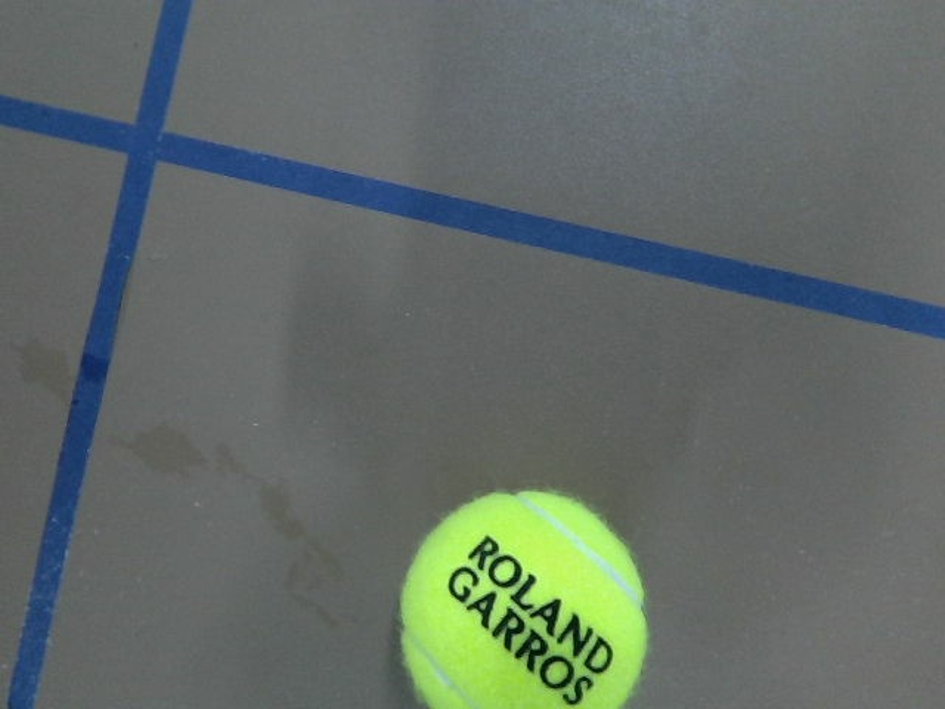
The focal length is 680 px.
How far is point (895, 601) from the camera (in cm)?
22.5
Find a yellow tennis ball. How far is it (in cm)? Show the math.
Location: (523, 594)
Opposite edges: (402, 600), (643, 600)
Size in pixels = 643 − 402 = 241 px
True size ≈ 6.5 cm
Distance = focal length × true size ÷ size in pixels = 680 × 6.5 ÷ 241 = 18.3 cm
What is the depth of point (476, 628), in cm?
16.7
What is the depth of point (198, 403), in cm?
23.6
